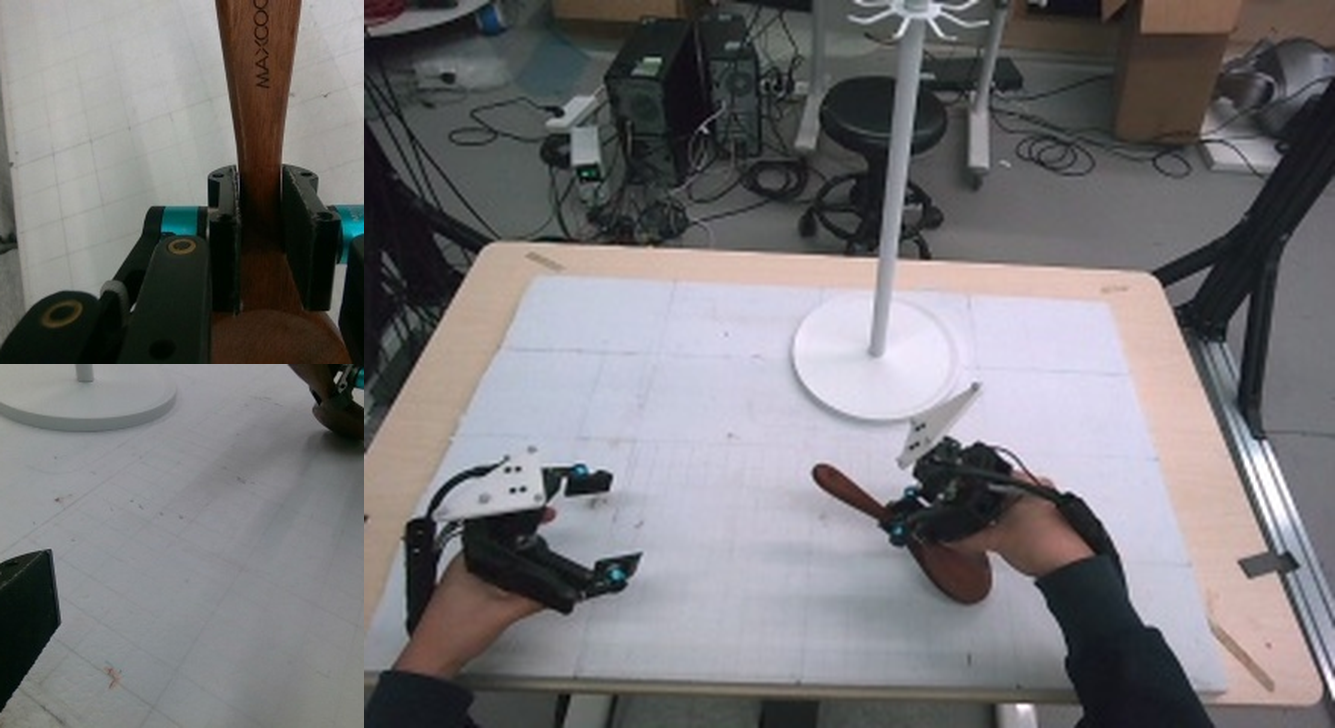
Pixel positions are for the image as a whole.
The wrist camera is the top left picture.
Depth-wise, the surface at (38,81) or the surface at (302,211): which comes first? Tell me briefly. The surface at (302,211), by the look of it.
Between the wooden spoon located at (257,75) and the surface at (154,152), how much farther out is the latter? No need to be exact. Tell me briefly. About 11cm further away.
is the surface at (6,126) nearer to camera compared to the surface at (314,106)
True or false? False.
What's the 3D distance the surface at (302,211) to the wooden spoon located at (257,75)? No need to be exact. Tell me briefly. Around 3cm, point to point.
